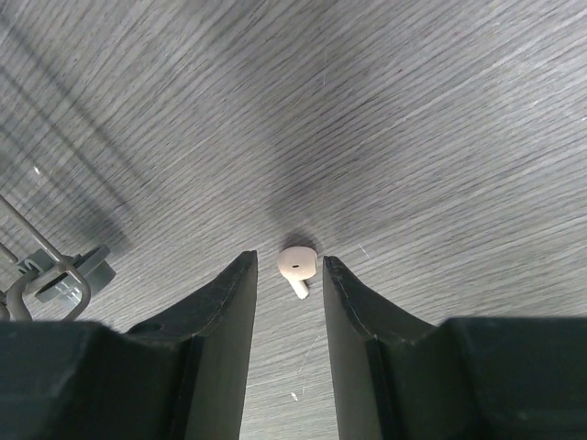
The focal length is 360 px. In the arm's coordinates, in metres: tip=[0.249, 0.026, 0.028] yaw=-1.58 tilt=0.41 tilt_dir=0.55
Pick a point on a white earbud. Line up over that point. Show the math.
White earbud: at (298, 260)
Going straight down, the gripper lands at: (294, 248)
Error right in the picture ≈ 0.002 m
Error up in the picture ≈ -0.004 m
Picture right, in the arm's axes = (cos(yaw), sin(yaw)) = (cos(-1.58), sin(-1.58)) = (-0.009, -1.000)
Picture up, in the arm's axes = (-sin(yaw), cos(yaw)) = (1.000, -0.009)
Move = error right × picture right + error up × picture up = 0.002 × (-0.009, -1.000) + (-0.004) × (1.000, -0.009) = (-0.004, -0.002) m
Target = tip + move = (0.249, 0.026) + (-0.004, -0.002) = (0.245, 0.024) m
Length of the move = √((-0.004)² + (-0.002)²) = 0.004 m
Lined up before the move (within 0.02 m)? 0.004 < 0.02, so yes
